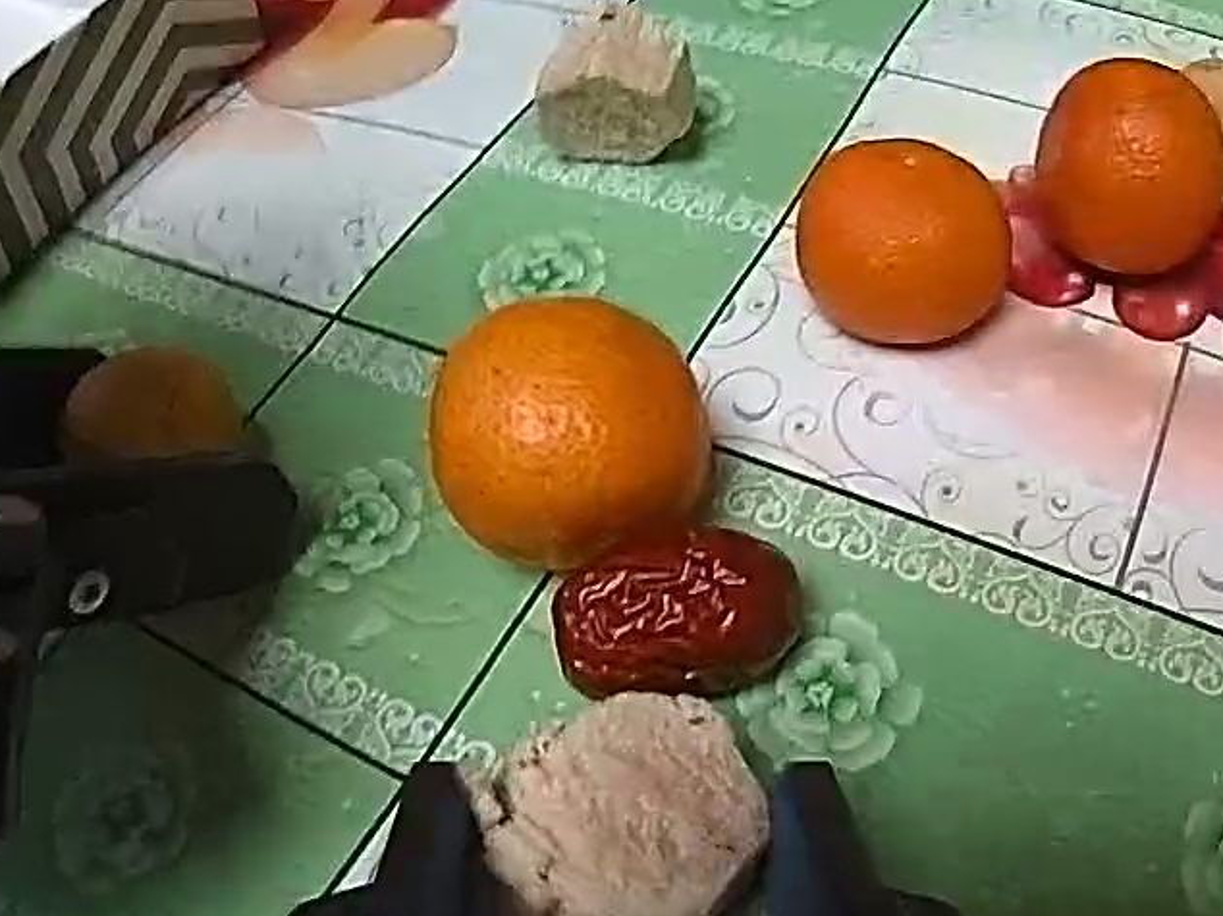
The real-world width of the orange at (562, 415) is close to 1.3 inches.
The real-world distance between the date at (701, 616) and the orange at (562, 415) is approximately 1.1 inches.
The date lies at roughly 5.1 inches from the camera.
